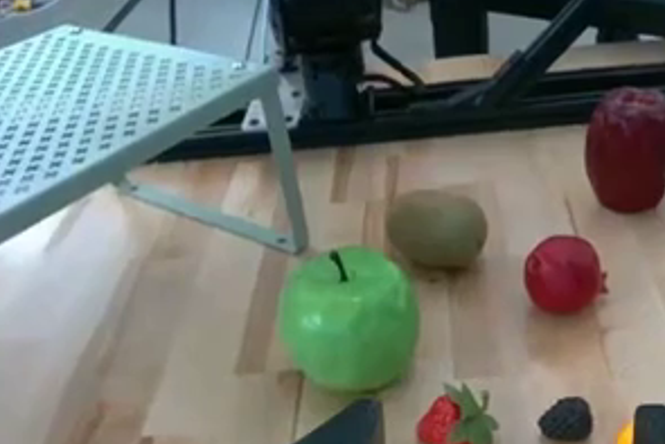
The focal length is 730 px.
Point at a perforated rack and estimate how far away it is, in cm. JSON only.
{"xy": [57, 107], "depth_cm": 41.7}
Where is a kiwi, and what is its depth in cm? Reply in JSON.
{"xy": [438, 228], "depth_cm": 47.3}
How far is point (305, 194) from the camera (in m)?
0.59
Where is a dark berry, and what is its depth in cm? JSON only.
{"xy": [566, 422], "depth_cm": 36.7}
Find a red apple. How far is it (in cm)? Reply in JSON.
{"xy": [634, 145], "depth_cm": 49.4}
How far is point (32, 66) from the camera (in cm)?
47.3
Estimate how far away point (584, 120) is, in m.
0.64
